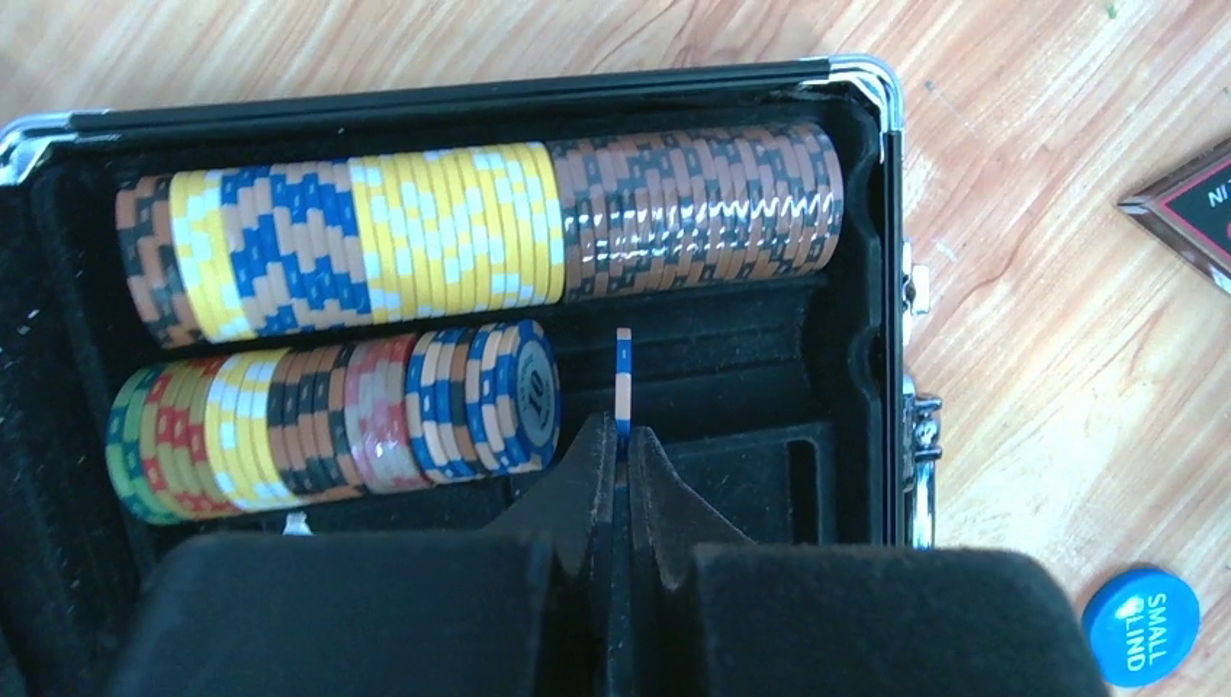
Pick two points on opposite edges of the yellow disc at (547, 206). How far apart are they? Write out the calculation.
True size: about 3.7 cm
Endpoints: (541, 143), (558, 300)
Size in the image = sqrt((558 - 541)^2 + (300 - 143)^2) = 158 px
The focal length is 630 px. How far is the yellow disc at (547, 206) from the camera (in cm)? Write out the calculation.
Depth = focal length * true size / size in the image = 630 * 3.7 / 158 = 14.8 cm
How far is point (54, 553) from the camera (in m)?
0.143
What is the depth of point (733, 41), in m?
0.184
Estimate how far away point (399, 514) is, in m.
0.188
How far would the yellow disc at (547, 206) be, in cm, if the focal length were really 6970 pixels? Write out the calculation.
Depth = focal length * true size / size in the image = 6970 * 3.7 / 158 = 163.2 cm
